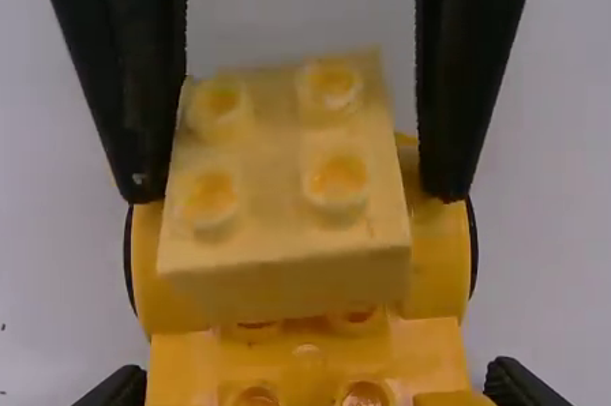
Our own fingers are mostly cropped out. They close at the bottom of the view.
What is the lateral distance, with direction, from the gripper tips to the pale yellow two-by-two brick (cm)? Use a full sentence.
Centering the tool tip on the pale yellow two-by-two brick calls for a sideways translation of 0.5cm left.
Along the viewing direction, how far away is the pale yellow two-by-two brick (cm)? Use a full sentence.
As far as I can tell, the pale yellow two-by-two brick is 7.2cm from the camera.
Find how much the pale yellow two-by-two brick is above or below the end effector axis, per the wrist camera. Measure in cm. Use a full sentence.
The gripper-frame vertical offset from the gripper line to the pale yellow two-by-two brick comes out to 4.3cm up.
